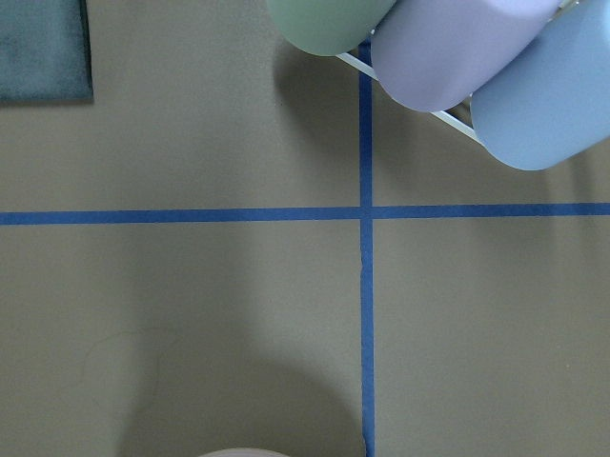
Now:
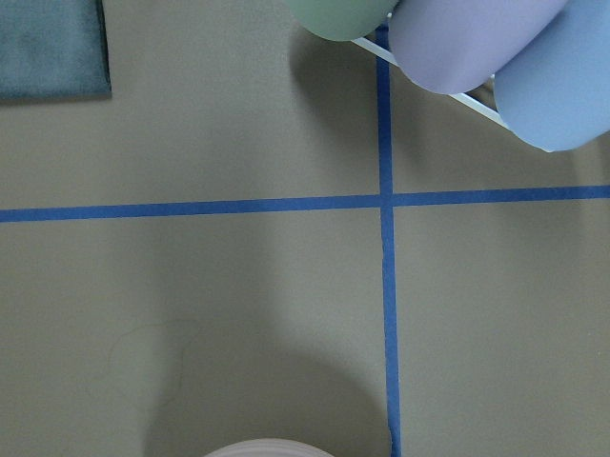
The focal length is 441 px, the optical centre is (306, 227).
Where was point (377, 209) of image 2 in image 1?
[357, 221]
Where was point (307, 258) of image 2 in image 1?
[286, 268]
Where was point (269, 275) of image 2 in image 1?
[248, 284]
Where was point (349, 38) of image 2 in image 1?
[334, 53]
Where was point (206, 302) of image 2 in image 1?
[184, 310]
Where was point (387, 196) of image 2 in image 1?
[367, 209]
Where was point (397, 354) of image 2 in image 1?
[374, 365]
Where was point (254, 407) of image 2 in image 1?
[229, 417]
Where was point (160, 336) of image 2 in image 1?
[136, 344]
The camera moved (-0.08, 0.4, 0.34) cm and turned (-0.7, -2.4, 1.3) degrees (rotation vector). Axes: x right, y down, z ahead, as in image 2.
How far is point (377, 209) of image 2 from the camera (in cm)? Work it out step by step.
Same point in image 1: (357, 221)
Lens distortion: small
Without the rotation = (357, 221) rotated by (0.7, 2.4, -1.3) degrees = (376, 214)
Parallax in y = 214 - 209 = 5 px, too small to triangulate
Depth by eye: about 35.0 cm
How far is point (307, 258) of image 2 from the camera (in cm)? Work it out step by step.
Same point in image 1: (286, 268)
Lens distortion: small
Without the rotation = (286, 268) rotated by (0.7, 2.4, -1.3) degrees = (305, 263)
Parallax in y = 263 - 258 = 5 px, too small to triangulate
Depth by eye: about 35.2 cm
